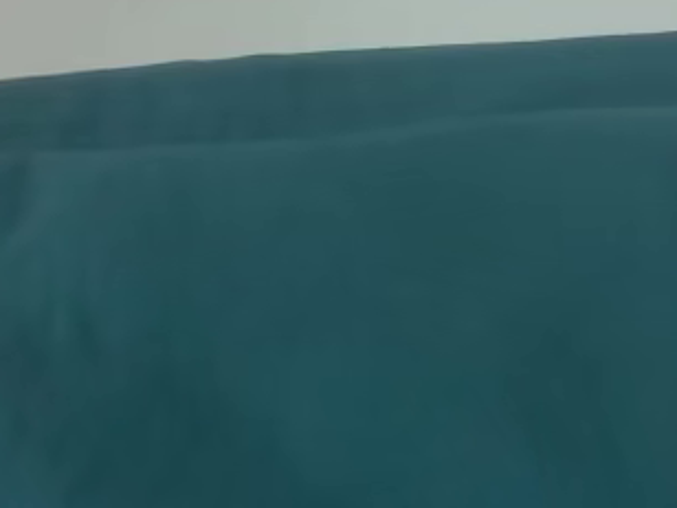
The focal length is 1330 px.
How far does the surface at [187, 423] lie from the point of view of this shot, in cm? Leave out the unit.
28.2

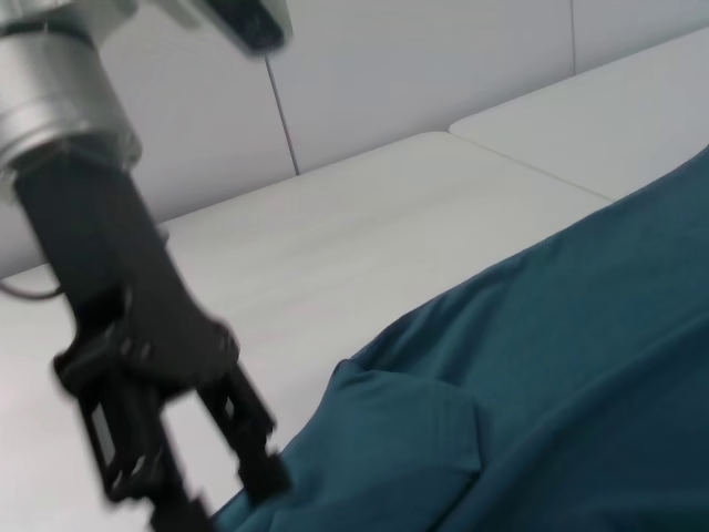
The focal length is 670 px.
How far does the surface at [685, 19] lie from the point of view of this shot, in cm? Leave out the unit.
90.3

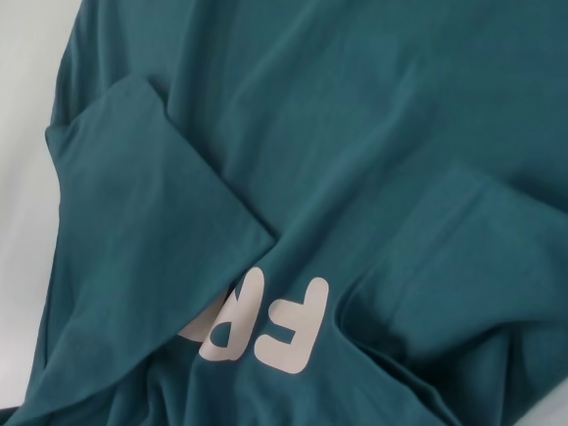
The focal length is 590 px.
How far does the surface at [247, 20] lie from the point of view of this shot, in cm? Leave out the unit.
36.2

